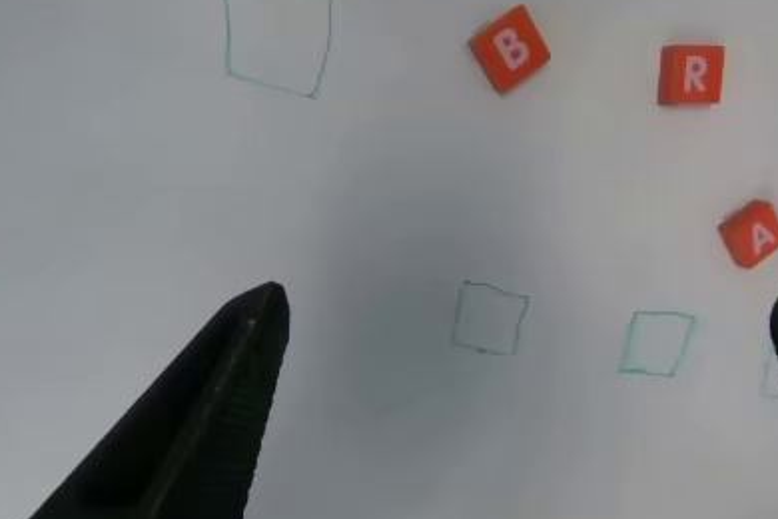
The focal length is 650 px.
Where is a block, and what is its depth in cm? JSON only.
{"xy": [511, 50], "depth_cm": 31.4}
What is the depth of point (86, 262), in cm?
30.9
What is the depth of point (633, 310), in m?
0.393
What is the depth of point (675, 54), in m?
0.338
